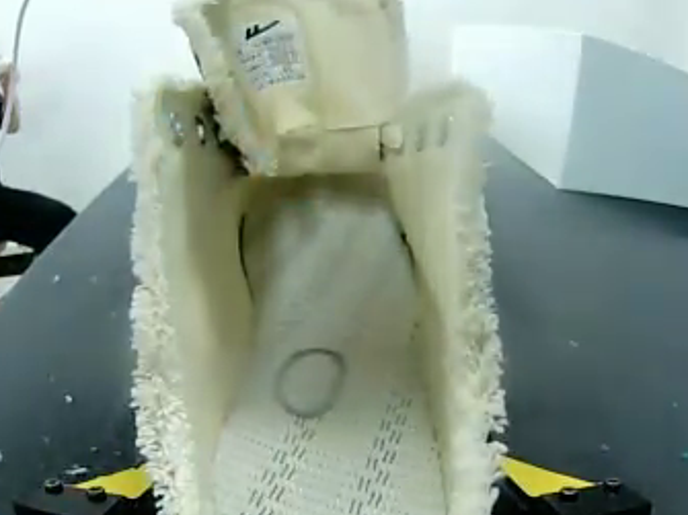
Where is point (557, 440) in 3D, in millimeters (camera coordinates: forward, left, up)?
(126, -74, -61)

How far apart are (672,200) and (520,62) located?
0.213 meters

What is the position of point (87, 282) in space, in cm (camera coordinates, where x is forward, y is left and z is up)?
(20.5, 13.8, -1.0)

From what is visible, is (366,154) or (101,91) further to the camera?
(101,91)

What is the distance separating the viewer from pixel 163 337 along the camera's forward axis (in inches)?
3.36

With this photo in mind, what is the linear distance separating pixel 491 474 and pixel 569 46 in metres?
0.360

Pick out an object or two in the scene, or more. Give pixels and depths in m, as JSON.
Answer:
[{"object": "small label", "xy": [270, 52], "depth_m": 0.156}]

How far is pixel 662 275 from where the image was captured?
229 mm

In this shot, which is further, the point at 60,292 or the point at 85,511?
the point at 60,292

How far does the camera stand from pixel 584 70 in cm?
29.5

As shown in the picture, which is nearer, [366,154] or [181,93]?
[181,93]

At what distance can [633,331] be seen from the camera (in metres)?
0.178

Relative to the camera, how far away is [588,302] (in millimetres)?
199

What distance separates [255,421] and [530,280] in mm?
161

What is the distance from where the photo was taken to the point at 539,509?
0.221 ft

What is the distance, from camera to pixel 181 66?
1.340 m

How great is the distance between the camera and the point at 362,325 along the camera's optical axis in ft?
0.534

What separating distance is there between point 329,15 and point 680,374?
0.213m
